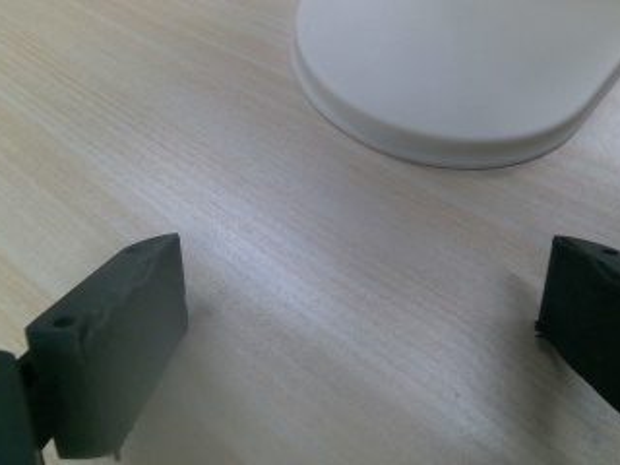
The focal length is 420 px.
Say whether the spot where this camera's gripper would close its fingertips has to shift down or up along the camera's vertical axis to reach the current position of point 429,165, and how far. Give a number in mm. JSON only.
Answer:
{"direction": "up", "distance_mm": 26}

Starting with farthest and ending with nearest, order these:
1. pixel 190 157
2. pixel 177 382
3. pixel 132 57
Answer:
pixel 132 57 → pixel 190 157 → pixel 177 382

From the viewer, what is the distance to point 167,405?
0.312 ft

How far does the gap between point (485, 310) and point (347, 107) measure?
0.223 ft

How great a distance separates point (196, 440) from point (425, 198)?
83 mm

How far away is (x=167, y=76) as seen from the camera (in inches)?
5.67

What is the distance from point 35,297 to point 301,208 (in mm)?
71

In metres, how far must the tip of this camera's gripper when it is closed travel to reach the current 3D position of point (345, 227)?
0.009

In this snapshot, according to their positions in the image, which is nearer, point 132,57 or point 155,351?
point 155,351

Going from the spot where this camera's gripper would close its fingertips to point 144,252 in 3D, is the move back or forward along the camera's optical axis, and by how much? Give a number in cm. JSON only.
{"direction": "back", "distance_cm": 3.2}

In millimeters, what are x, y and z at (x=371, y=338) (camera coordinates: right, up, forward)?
(15, -26, 101)

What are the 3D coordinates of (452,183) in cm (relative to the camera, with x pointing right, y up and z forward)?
(4.1, 1.4, 11.9)

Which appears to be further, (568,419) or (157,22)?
(157,22)

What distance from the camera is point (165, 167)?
0.126 metres

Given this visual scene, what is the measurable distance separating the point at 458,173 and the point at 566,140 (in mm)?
37

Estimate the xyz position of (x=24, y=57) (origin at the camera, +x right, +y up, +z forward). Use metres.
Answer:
(-0.101, 0.062, 0.152)

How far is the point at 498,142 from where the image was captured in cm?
11.5

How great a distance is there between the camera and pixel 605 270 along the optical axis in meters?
0.071

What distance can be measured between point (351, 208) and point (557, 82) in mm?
74

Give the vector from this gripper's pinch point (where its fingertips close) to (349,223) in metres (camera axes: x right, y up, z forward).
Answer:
(-0.002, 0.009, 0.003)

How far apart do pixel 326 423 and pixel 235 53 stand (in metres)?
0.122

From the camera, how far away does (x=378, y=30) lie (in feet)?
0.446

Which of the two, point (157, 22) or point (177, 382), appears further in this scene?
point (157, 22)

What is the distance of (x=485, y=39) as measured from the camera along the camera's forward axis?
132mm

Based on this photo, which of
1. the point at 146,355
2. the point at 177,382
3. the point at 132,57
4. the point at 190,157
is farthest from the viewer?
the point at 132,57

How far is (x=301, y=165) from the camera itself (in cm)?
12.4

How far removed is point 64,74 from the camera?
0.145 meters
